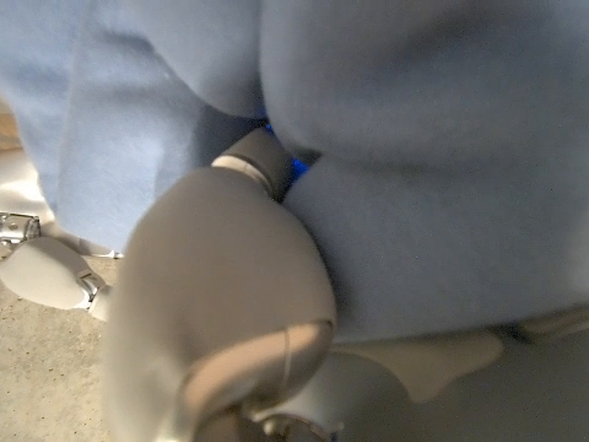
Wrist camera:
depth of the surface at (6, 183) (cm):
24
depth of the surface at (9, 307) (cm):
51
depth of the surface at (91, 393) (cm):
53
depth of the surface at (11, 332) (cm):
51
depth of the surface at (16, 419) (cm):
49
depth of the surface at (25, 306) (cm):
52
